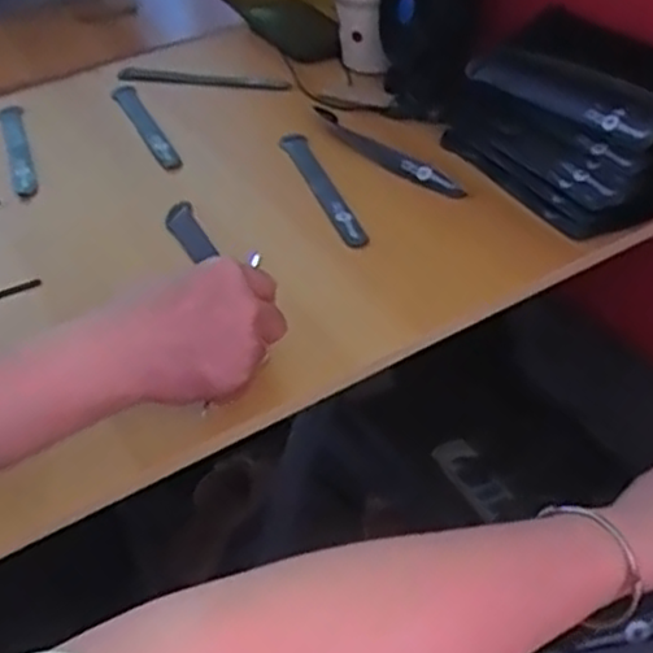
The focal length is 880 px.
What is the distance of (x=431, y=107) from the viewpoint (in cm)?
88.5

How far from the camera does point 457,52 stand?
2.852 feet

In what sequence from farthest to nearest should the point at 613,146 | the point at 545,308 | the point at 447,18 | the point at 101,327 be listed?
the point at 545,308, the point at 447,18, the point at 613,146, the point at 101,327

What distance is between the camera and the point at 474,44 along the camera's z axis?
87.6cm

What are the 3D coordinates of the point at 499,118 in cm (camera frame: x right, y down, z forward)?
(16.0, -19.3, 80.8)

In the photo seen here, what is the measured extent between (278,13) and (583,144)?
21.67 inches

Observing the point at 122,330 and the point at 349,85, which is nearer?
the point at 122,330

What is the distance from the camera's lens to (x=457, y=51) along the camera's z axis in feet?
2.853

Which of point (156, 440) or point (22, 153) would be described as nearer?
point (156, 440)

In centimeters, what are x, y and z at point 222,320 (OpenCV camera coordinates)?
(-6.0, -0.4, 51.6)

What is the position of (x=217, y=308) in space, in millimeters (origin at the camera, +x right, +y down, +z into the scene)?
(-63, -11, 516)

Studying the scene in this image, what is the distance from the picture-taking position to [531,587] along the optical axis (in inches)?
14.15

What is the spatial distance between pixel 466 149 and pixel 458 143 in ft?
0.046

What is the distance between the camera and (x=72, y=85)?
103.0 centimetres

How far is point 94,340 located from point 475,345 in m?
0.790

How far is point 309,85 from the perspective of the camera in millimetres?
1002

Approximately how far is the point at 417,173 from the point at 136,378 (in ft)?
1.243

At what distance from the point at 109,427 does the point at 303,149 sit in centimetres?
39.3

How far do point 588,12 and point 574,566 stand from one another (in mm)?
623

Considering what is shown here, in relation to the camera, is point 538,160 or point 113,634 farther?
point 538,160

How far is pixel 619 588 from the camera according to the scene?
386 millimetres

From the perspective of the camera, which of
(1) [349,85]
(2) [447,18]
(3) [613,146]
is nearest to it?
(3) [613,146]

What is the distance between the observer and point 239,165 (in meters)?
0.841
